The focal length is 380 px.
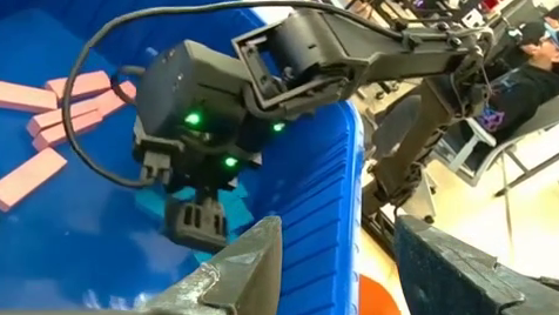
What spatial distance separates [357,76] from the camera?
30.1 centimetres

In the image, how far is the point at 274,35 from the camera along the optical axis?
0.311m

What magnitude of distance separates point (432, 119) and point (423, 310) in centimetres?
46.9

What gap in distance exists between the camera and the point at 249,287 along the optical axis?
6.8 cm

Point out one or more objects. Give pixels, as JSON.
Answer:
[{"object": "person", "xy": [540, 47]}]

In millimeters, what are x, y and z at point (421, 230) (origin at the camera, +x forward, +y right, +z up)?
(90, 34, -18)

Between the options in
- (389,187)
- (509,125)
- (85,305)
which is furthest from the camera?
(509,125)

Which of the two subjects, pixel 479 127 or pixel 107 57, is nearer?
pixel 107 57

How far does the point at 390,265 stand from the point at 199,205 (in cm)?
46.0

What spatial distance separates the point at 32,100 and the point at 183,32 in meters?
0.156

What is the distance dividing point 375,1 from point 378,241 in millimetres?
1735

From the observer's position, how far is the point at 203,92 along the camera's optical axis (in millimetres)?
277

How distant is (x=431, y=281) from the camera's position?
7.9 cm

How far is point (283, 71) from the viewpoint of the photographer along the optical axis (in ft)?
0.998

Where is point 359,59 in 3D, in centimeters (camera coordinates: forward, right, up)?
(29.3, 6.3, 7.6)

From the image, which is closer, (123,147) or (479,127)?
(123,147)

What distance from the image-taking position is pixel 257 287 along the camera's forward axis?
7.3cm

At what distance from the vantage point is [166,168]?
32.7 centimetres
